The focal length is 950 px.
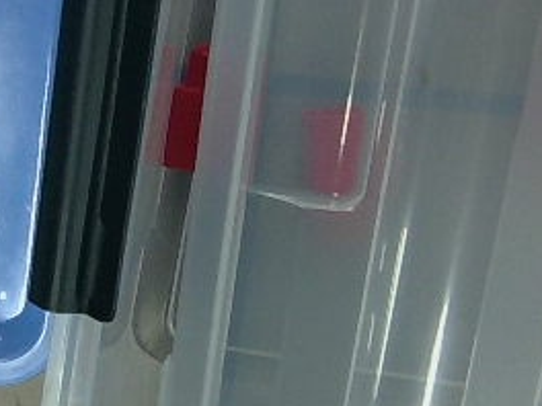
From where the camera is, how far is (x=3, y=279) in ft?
1.507

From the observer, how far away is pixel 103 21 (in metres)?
0.267

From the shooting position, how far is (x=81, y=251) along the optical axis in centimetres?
27.9

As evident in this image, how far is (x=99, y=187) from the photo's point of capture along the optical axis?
10.86 inches

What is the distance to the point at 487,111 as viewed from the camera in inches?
18.54

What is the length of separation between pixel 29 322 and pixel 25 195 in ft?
0.206

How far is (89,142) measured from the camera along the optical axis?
0.896 feet

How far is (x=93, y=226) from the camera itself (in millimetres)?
277

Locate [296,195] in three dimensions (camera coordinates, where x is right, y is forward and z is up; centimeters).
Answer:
(1.2, 46.8, 0.3)

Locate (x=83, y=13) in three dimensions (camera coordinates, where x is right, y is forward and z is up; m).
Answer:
(-0.053, 0.267, 0.054)

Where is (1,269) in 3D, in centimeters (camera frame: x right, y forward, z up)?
(-13.3, 45.8, -3.3)

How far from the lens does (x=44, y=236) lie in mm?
281

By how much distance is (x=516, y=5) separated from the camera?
46.3 cm
